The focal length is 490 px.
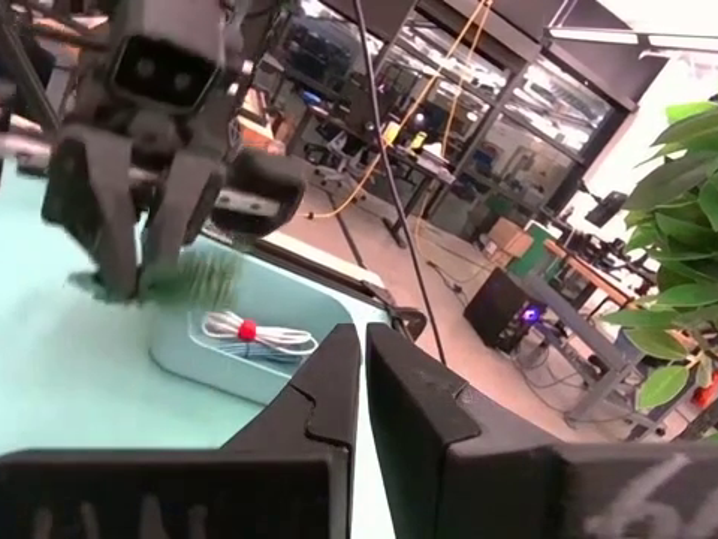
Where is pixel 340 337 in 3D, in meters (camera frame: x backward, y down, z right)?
(-0.097, 0.013, -0.004)

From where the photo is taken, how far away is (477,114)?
15.414 ft

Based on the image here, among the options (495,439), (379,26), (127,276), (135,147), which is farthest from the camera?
(379,26)

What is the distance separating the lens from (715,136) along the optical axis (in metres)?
0.23

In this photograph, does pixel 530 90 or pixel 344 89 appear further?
pixel 530 90

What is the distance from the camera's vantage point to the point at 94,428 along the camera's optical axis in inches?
13.13

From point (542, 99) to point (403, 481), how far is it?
5184 mm

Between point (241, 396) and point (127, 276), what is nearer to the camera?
point (127, 276)

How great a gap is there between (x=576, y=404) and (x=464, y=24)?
3.27 m

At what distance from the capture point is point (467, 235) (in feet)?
17.21

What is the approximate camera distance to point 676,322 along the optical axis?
262 mm

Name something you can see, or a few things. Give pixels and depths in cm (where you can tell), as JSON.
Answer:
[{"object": "red band", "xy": [244, 331]}, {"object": "bin", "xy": [234, 363], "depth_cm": 41.7}]

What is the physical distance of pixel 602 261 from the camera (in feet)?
12.10

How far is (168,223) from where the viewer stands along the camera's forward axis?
0.633ft

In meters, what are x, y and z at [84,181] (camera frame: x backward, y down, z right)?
(-0.186, -0.035, -0.110)

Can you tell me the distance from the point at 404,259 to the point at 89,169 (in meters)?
3.94

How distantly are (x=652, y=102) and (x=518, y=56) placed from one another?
1.34 metres

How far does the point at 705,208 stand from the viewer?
219mm
